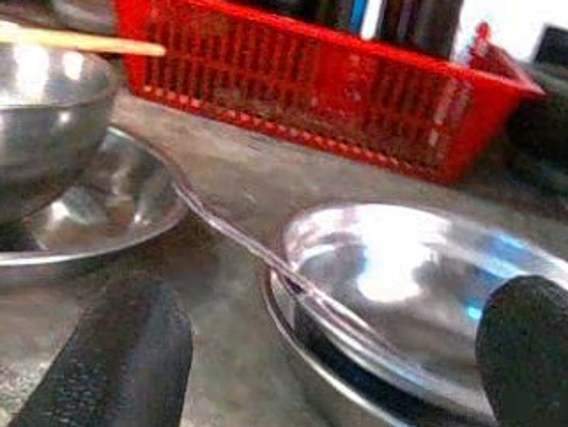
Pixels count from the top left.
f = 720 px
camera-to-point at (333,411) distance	0.222 meters
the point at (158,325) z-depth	0.087 meters
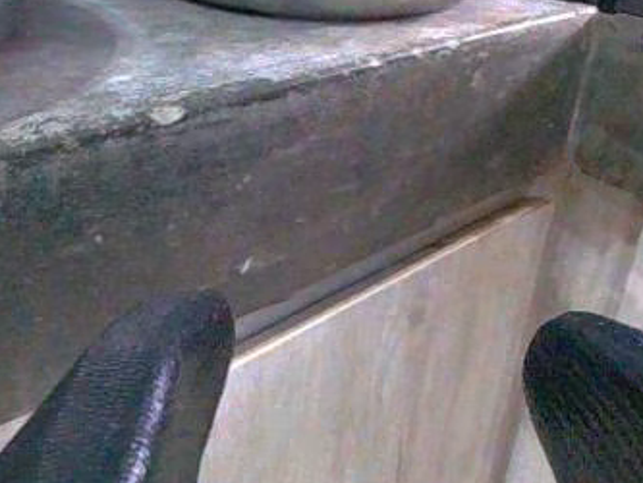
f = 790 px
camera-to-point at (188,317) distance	0.089 meters
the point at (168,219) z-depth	0.223 meters
